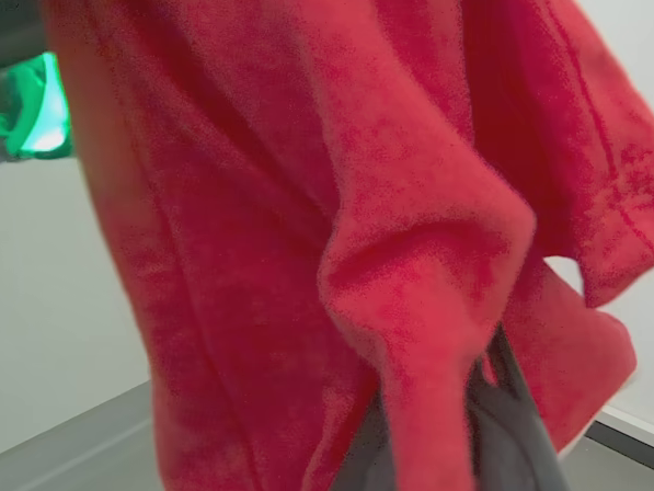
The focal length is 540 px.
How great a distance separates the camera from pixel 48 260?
716mm

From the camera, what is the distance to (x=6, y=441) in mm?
706

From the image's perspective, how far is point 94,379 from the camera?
75.2 centimetres

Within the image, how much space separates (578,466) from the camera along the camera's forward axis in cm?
70.0

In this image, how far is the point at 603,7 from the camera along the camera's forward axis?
20.73 inches

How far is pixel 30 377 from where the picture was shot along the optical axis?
715 mm

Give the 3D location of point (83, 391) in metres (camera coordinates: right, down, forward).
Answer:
(-0.305, 0.189, 0.755)

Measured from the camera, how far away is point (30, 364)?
2.341ft

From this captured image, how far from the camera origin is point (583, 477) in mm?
680

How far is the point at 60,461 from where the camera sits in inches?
29.25
